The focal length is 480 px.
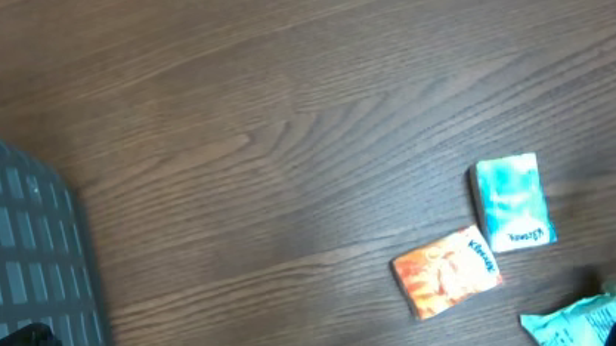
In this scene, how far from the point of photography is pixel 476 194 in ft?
1.304

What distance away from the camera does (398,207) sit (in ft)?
1.366

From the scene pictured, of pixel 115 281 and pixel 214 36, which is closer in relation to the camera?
pixel 115 281

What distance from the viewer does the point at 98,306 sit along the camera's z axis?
9.7 cm

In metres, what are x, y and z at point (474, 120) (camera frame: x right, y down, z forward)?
(0.148, -0.046, 0.423)

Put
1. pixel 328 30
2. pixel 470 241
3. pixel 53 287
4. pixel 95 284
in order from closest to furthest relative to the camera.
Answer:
pixel 53 287, pixel 470 241, pixel 95 284, pixel 328 30

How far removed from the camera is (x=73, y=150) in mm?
462

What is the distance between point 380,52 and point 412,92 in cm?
4.9

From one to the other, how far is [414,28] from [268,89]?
147 mm

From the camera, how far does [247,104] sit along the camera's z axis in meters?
0.450

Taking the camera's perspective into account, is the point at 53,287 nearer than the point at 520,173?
Yes

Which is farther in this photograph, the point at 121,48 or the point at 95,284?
the point at 121,48

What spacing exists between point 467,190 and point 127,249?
308 mm

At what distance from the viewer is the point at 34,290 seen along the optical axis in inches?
12.39

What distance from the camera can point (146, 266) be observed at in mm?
433

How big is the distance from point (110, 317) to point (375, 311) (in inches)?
9.27

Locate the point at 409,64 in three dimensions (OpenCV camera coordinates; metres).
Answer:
(0.094, -0.099, 0.439)

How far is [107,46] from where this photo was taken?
1.570 ft

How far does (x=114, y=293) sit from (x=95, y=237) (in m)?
0.055

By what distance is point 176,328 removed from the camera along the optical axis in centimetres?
41.9

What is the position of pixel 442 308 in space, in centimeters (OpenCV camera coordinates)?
(10.5, 10.5, 37.0)

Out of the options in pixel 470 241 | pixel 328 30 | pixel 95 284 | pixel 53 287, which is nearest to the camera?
pixel 53 287

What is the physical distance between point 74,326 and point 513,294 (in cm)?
37.8
